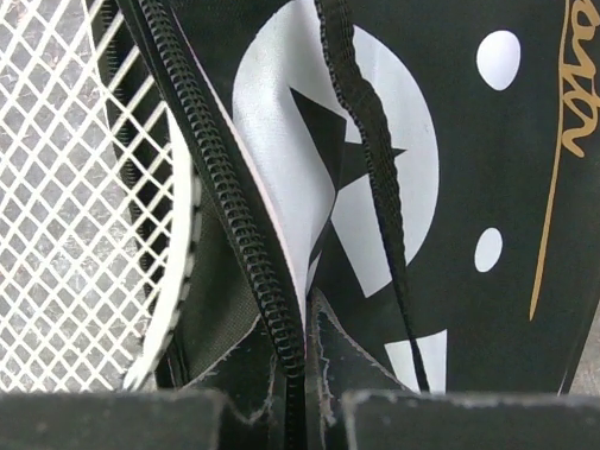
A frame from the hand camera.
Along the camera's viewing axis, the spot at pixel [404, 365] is 180 mm out.
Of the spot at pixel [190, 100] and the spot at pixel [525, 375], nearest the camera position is the spot at pixel [190, 100].
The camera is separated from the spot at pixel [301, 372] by 89 mm.
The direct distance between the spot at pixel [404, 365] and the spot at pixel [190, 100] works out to 121 mm.
